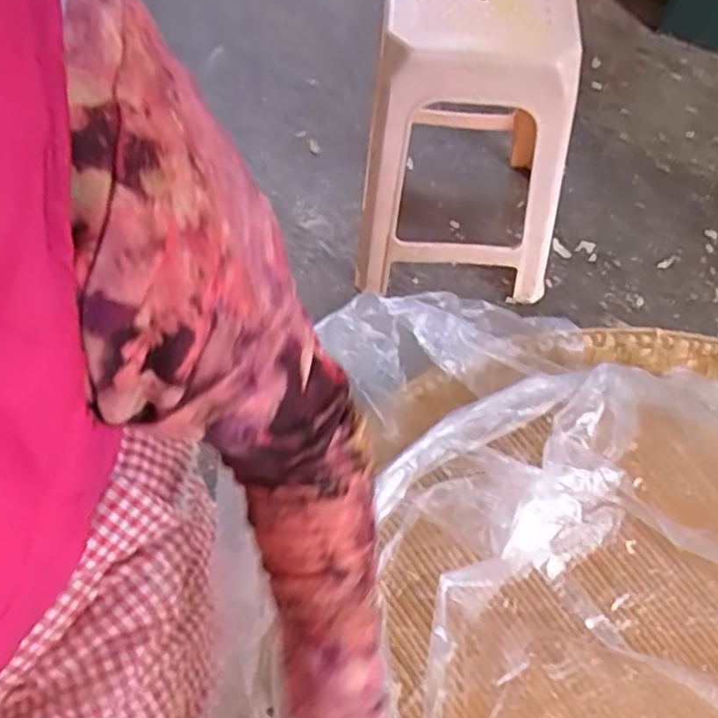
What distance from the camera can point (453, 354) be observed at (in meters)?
0.649

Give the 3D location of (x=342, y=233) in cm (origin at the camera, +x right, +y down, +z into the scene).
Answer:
(-2.8, -24.4, 134.8)

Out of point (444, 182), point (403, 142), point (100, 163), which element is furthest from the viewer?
point (444, 182)

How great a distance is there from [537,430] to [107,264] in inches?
20.22

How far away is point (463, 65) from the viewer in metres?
0.895

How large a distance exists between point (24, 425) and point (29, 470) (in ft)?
0.059

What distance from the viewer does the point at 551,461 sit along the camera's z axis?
56.2 cm

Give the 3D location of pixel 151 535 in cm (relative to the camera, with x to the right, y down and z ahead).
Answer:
(-13.5, 11.7, 44.2)

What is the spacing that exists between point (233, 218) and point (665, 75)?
1592 millimetres

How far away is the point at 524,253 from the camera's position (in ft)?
3.773

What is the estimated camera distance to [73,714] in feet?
1.376

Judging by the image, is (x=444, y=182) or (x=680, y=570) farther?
(x=444, y=182)

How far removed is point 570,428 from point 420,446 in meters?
0.135

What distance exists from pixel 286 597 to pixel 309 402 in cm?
13.2

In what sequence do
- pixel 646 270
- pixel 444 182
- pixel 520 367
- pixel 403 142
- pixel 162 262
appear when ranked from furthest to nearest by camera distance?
pixel 444 182 → pixel 646 270 → pixel 403 142 → pixel 520 367 → pixel 162 262

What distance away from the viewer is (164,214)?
20.9cm

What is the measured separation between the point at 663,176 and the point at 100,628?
136.4 centimetres

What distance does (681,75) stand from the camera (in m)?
1.526

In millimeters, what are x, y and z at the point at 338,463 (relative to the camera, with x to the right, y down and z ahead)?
(-12, 65, 409)

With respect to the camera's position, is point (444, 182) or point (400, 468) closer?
point (400, 468)

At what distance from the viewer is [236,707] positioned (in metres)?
0.485

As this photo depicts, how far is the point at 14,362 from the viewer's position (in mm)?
178

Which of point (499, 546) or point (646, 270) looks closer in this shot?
point (499, 546)
